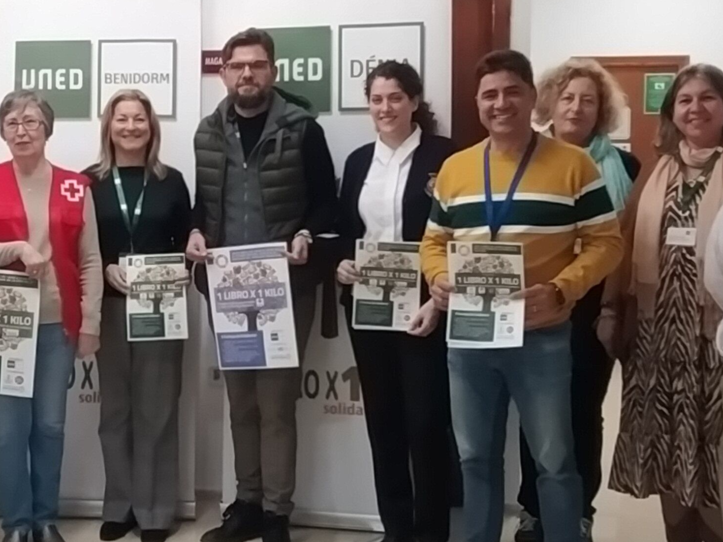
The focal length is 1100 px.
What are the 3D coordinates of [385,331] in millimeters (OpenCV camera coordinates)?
(74, 197, 3605)

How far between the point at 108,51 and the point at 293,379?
1.41 metres

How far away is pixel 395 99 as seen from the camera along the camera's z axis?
3535mm

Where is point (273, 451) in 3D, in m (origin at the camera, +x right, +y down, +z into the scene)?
(-0.30, 0.62, 3.78)

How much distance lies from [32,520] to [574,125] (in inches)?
89.6

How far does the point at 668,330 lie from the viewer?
3248mm

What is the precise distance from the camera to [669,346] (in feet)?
10.7

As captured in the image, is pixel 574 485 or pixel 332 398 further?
pixel 332 398

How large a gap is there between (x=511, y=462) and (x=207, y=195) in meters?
1.55

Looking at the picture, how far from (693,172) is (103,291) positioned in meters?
1.90

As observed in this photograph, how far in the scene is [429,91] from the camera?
3915 millimetres

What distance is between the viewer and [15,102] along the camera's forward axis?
3.49m

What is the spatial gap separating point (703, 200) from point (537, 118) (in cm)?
80

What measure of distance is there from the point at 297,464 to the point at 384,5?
169 cm

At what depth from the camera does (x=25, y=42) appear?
13.2 feet

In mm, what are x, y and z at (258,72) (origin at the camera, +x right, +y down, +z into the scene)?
(-338, -650, 3590)

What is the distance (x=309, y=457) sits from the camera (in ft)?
13.3

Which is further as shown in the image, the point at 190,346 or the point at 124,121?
the point at 190,346

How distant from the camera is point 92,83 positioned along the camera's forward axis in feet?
13.2

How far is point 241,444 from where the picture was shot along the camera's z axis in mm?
3830
